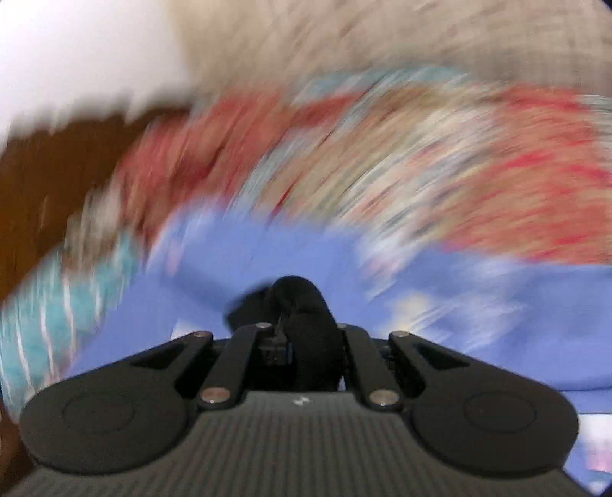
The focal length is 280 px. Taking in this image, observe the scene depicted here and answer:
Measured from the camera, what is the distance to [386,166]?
1.377 ft

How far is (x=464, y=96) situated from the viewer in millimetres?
471

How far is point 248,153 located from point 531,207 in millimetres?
692

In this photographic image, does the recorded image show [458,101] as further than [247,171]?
No

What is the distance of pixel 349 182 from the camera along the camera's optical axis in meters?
0.455

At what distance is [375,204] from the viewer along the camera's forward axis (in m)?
0.408

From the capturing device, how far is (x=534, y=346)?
20.3cm

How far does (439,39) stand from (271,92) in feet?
2.135

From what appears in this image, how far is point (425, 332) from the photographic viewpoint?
289 mm

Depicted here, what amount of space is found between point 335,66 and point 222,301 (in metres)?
1.033

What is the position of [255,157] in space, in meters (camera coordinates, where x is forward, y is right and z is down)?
(0.726, -0.119, -0.244)

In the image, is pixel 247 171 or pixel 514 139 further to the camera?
pixel 247 171

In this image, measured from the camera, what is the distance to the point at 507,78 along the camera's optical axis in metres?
0.460

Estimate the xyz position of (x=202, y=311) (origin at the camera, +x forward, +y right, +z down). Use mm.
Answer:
(466, -168, 107)

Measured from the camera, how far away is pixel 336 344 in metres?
0.092

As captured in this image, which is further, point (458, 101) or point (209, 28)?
point (209, 28)

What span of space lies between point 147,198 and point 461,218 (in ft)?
2.643
